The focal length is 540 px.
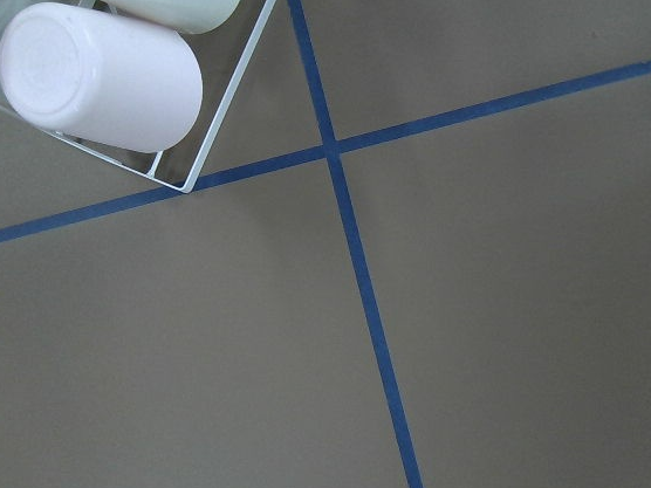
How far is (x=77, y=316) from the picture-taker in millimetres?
412

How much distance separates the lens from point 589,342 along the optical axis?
0.379 m

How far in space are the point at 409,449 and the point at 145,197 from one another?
26.8 cm

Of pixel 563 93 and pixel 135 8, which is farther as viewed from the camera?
pixel 563 93

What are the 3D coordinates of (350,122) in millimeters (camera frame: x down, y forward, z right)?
(-90, 403, 19)

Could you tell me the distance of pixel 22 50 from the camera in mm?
257

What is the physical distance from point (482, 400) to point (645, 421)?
11.4 centimetres

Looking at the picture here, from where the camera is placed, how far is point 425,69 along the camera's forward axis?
1.313 ft

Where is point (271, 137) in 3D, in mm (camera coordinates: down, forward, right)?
(-79, 407, -40)

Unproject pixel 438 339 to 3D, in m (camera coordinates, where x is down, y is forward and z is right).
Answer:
(0.069, 0.388, 0.081)

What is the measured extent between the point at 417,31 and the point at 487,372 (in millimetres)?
254

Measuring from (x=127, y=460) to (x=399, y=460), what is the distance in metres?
0.200

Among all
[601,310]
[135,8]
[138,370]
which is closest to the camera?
[135,8]

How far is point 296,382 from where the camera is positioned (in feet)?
1.297

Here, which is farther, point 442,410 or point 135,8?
point 442,410

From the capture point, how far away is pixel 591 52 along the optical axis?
0.391 meters

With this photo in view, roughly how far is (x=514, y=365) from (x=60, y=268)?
342mm

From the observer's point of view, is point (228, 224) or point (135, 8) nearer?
point (135, 8)

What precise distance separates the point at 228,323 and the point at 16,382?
16.7cm

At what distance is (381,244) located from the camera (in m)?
0.396

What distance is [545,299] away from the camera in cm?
38.4

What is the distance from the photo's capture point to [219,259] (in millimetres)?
405

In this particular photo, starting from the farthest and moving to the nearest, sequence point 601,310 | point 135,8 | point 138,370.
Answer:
point 138,370 > point 601,310 > point 135,8
